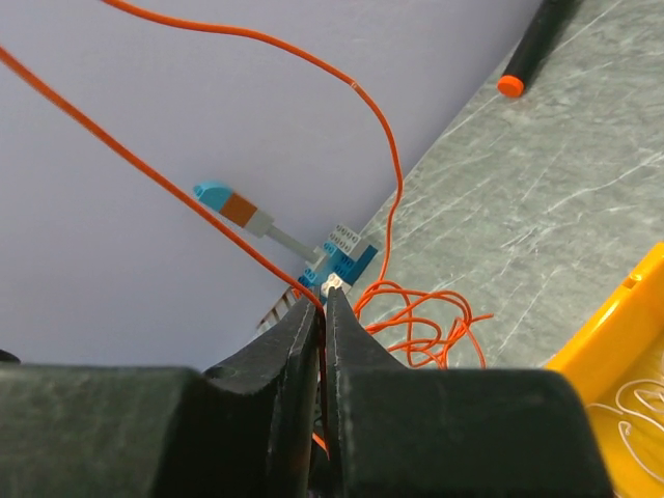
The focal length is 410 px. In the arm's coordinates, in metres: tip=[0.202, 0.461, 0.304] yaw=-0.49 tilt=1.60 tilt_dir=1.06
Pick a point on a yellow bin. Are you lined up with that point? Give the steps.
Yellow bin: at (612, 360)
Spot straight below the gripper: (594, 456)
Error right in the picture: about 0.043 m
Error up in the picture: about 0.051 m
Picture right, in the arm's axes = (cos(yaw), sin(yaw)) = (cos(-0.49), sin(-0.49)) = (0.882, -0.471)
Picture up, in the arm's axes = (-sin(yaw), cos(yaw)) = (0.471, 0.882)
Move = error right * picture right + error up * picture up = 0.043 * (0.882, -0.471) + 0.051 * (0.471, 0.882) = (0.062, 0.025) m
New position = tip + move = (0.202, 0.461) + (0.062, 0.025) = (0.264, 0.486) m
Length of the move = sqrt(0.062^2 + 0.025^2) = 0.067 m
Lined up (within 0.02 m)? 0.067 >= 0.02, so no
